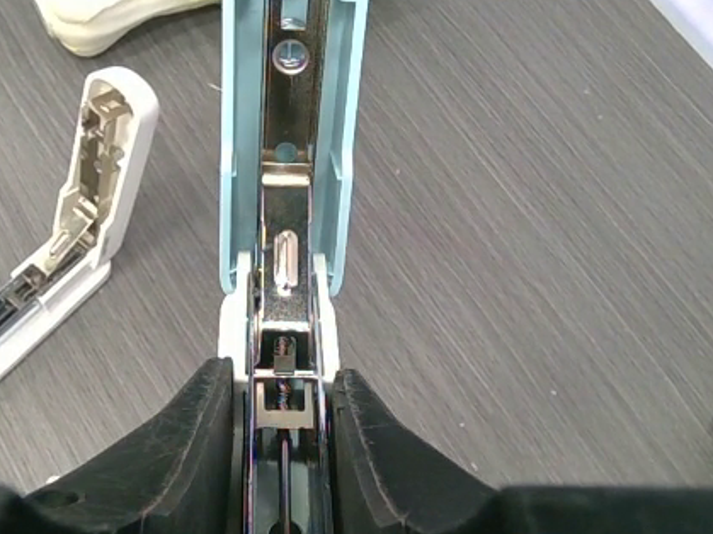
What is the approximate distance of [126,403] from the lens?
313 millimetres

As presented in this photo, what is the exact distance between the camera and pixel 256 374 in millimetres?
134

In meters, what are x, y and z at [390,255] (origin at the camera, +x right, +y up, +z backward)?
(0.018, 0.006, -0.382)

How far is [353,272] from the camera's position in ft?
1.22

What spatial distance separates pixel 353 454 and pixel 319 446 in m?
0.04

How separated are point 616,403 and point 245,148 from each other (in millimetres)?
300

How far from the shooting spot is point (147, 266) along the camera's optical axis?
0.34m

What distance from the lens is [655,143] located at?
0.47 m

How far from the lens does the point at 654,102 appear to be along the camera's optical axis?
1.583 ft

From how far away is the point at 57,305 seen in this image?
1.025 feet

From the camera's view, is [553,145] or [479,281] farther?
[553,145]

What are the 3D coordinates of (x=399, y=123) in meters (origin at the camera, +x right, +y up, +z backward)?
(0.025, 0.089, -0.422)

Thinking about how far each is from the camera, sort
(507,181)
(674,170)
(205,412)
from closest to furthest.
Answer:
1. (205,412)
2. (507,181)
3. (674,170)

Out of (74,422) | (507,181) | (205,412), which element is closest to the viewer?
(205,412)

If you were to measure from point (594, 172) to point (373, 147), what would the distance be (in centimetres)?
14.6

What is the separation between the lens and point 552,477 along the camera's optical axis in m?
0.35

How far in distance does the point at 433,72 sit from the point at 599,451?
25.3 cm

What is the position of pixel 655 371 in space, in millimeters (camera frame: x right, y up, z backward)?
(169, -60, -392)

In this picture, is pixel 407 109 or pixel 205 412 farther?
pixel 407 109

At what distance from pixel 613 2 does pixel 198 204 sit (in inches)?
13.83

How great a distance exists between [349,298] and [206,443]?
270 millimetres

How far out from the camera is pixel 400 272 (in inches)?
14.92
